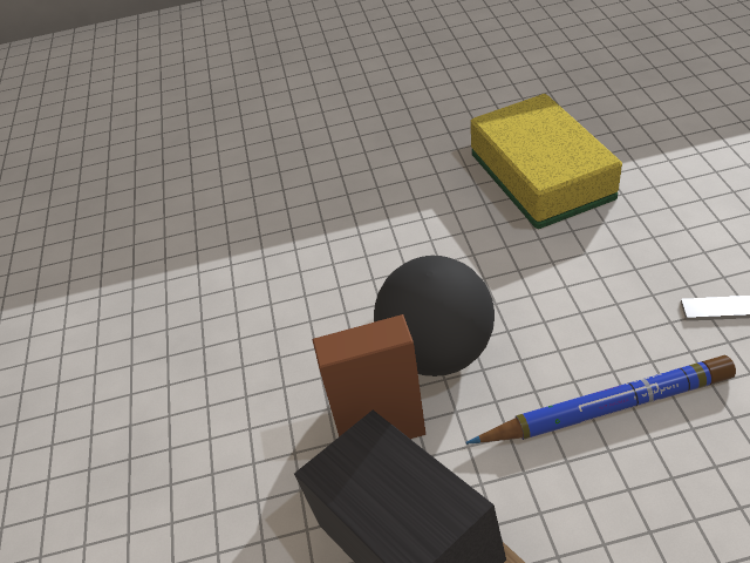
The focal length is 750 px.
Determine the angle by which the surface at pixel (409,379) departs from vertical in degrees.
~0 degrees
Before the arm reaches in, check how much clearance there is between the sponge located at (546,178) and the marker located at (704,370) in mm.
~136 mm
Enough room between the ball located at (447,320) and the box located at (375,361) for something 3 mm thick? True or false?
True
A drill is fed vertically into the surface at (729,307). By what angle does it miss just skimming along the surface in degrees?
~90 degrees
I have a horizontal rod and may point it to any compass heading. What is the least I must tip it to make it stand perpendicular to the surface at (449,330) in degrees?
~33 degrees
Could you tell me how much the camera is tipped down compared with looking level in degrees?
~46 degrees
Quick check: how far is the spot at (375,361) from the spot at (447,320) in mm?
~53 mm
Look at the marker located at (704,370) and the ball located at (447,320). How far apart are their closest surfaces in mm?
~35 mm
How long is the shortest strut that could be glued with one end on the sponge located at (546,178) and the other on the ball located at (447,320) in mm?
~88 mm
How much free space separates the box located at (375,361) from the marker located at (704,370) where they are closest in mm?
~23 mm
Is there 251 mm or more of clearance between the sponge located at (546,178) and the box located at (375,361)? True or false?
False
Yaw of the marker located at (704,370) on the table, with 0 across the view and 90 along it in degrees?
~14 degrees
